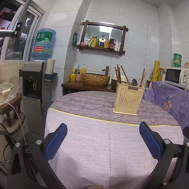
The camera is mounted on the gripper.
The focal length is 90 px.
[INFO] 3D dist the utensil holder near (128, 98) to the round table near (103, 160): 31.4 cm
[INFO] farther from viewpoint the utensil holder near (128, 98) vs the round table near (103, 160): the utensil holder
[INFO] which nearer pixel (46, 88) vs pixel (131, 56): pixel (46, 88)
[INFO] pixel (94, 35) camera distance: 127.3 cm
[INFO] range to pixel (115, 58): 134.1 cm
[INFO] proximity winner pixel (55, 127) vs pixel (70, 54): pixel (55, 127)
